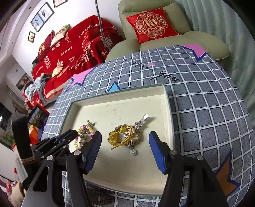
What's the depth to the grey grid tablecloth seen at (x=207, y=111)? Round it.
~0.15m
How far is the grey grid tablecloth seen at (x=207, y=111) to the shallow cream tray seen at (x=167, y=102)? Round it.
~0.10m
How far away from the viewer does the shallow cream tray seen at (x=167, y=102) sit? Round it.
~0.17m
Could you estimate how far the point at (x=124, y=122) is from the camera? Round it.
~0.22m
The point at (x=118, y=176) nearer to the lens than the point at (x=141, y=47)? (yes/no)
Yes
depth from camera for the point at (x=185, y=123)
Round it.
~0.17m
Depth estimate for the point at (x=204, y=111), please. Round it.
~0.16m
